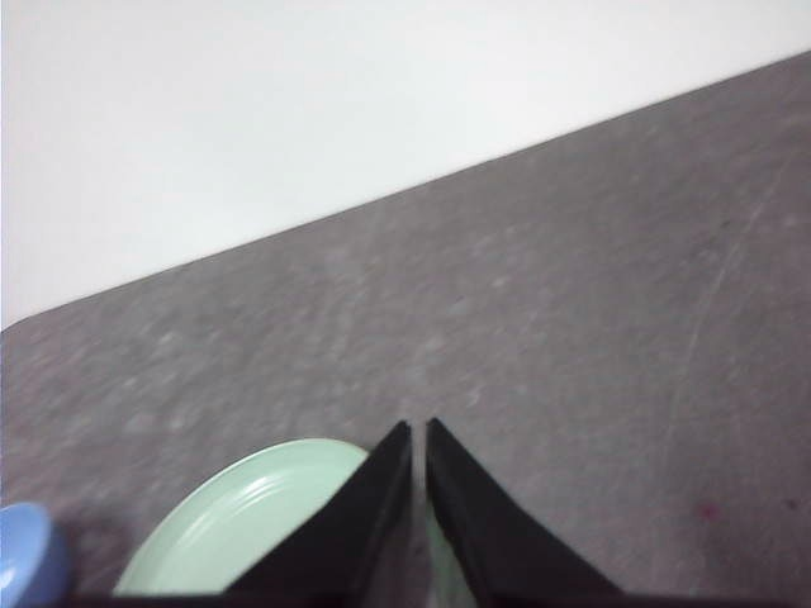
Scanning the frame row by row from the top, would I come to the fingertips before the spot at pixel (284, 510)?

yes

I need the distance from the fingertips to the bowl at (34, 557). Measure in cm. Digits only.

38.7

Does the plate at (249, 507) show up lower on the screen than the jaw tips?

yes

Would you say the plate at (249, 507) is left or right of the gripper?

left

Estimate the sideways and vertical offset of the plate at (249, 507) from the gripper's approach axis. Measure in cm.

11.8 to the left and 20.9 down

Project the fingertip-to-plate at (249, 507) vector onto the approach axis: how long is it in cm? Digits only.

22.0

